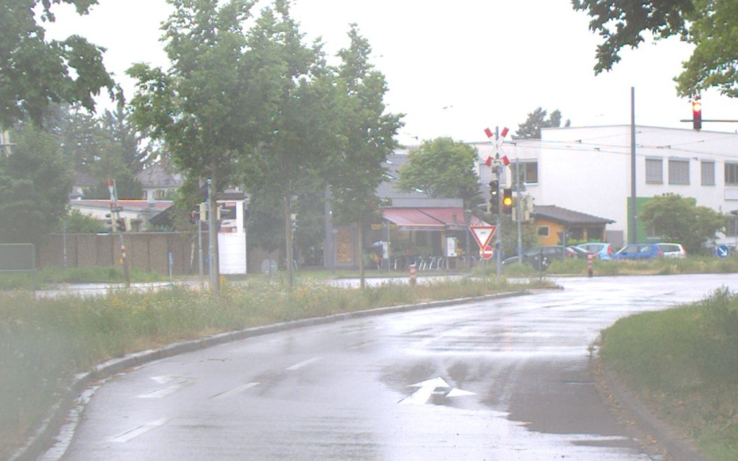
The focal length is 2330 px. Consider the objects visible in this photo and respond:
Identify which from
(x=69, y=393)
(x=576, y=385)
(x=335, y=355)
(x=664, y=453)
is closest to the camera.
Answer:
(x=664, y=453)

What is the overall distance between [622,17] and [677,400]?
4.83m

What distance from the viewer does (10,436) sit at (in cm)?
1622

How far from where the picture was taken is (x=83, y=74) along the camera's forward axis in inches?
910

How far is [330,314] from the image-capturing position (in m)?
46.4

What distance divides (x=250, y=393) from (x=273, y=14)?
63.9 ft

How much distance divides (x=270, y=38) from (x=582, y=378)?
1537 cm

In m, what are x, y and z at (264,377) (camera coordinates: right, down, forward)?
(-1.21, 1.70, 27.08)

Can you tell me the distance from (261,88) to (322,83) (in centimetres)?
532

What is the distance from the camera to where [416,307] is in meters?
54.9

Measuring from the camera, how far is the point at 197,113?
43421mm

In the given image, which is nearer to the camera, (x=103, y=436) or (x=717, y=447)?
(x=717, y=447)

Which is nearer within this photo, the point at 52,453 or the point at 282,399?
the point at 52,453

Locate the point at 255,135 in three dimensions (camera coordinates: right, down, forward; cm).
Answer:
(-209, -174, 4329)

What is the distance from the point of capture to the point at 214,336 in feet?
116

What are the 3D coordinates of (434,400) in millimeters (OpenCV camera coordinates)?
(672, 1725, 23954)

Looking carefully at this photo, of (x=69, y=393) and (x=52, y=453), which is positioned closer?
(x=52, y=453)

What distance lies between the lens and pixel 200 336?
3482cm

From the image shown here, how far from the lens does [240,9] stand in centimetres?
4299

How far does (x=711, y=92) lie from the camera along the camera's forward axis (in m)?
62.1

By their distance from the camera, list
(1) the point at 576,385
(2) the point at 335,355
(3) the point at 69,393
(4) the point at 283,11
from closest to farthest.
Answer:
(3) the point at 69,393 → (1) the point at 576,385 → (2) the point at 335,355 → (4) the point at 283,11

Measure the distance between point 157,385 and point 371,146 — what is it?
31.4 meters

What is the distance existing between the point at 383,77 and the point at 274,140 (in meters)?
13.5
